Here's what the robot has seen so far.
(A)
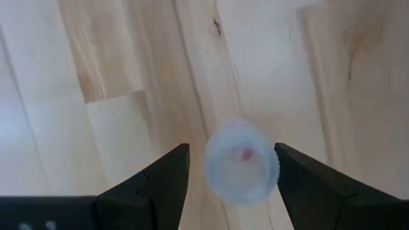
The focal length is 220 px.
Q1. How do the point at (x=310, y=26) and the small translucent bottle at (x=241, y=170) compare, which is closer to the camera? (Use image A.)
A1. The small translucent bottle at (x=241, y=170)

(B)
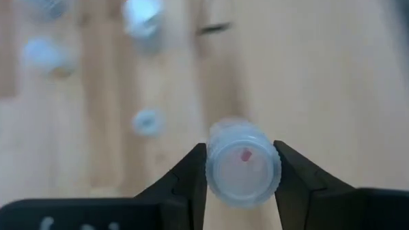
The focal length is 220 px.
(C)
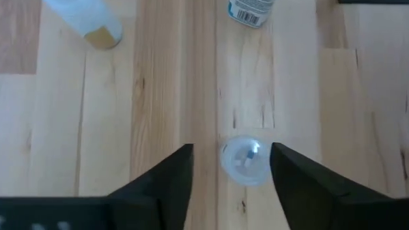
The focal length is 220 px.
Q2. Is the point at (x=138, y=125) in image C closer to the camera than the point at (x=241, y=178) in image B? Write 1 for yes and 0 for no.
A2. 0

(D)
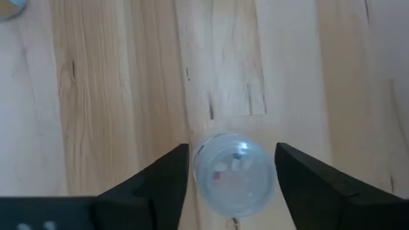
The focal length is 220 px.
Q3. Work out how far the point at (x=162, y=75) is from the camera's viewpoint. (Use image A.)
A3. 15.1 cm

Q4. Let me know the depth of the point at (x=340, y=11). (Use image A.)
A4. 13.8 cm

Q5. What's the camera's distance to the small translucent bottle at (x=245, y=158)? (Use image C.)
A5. 19.9 cm

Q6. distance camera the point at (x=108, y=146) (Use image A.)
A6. 15.8 cm

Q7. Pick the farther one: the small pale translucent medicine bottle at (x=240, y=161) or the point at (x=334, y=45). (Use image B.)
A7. The point at (x=334, y=45)

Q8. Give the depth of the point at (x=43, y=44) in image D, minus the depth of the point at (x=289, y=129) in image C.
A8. -6.3 cm

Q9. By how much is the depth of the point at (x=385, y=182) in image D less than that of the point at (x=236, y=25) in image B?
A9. 23.6 cm

